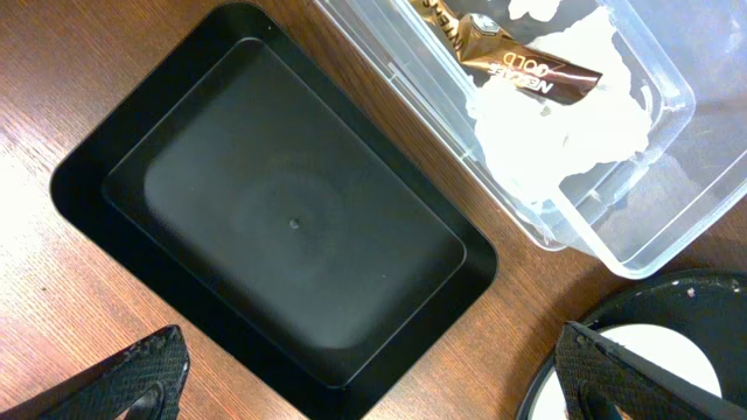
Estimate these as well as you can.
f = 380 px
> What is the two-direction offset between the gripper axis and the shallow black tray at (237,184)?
10.5 cm to the left / 3.8 cm down
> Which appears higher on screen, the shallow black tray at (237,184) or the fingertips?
the shallow black tray at (237,184)
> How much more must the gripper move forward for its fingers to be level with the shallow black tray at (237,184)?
roughly 19.9 cm
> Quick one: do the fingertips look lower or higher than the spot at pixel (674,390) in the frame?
higher
